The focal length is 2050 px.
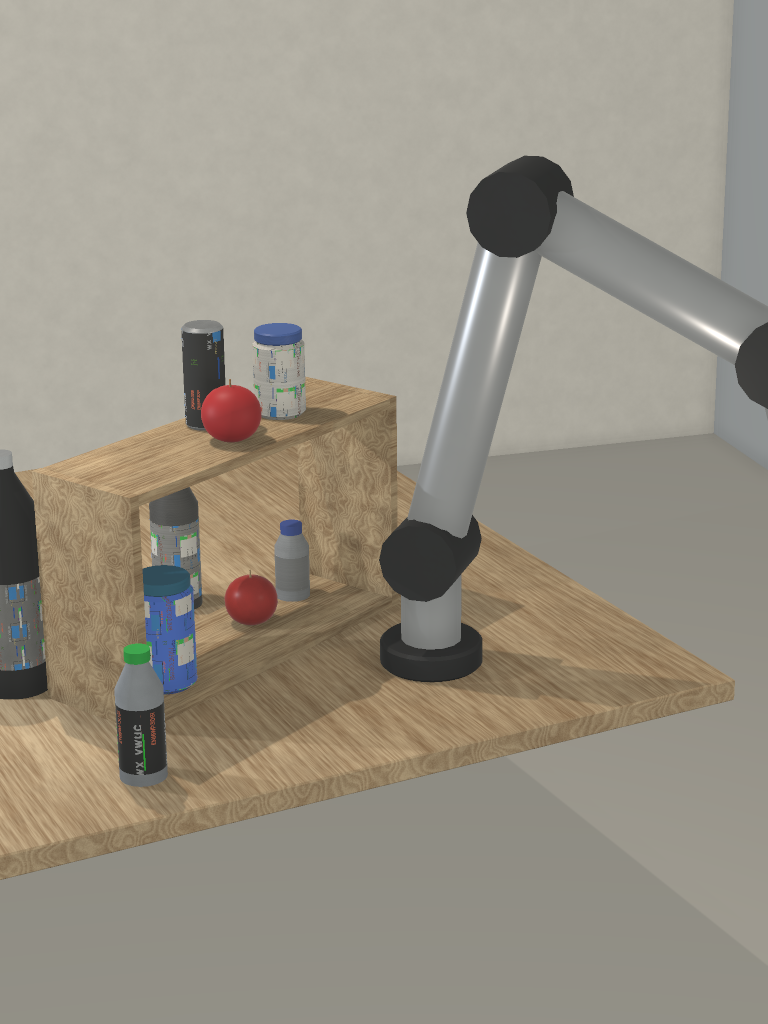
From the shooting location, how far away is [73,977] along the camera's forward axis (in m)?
3.593

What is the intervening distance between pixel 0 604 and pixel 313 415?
473 millimetres

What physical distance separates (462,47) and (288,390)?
3417 millimetres

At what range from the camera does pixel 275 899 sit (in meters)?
3.834

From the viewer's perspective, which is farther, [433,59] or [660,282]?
[433,59]

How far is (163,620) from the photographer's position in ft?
8.233

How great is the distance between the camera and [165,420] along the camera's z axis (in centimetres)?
594.9

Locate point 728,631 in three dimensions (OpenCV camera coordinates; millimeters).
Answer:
(839, 291, 4994)

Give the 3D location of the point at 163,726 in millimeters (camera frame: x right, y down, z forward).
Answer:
(-252, 245, 2345)

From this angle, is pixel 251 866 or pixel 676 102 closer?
pixel 251 866

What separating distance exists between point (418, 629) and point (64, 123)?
334.0 centimetres

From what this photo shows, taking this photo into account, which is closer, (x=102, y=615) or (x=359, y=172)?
(x=102, y=615)

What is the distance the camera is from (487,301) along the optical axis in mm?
2437

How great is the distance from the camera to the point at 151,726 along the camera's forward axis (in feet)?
7.637

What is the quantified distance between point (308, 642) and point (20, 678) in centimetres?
38.5

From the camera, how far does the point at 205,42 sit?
221.46 inches

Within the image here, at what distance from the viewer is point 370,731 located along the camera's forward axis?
8.129ft
